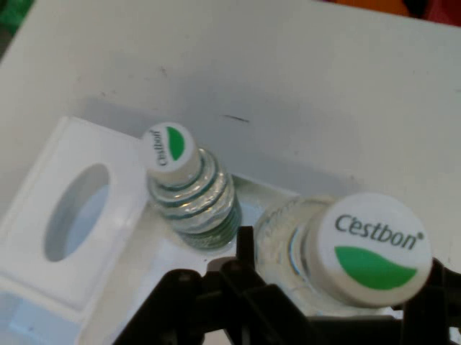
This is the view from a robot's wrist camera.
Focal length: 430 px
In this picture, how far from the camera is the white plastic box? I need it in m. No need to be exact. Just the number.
0.35
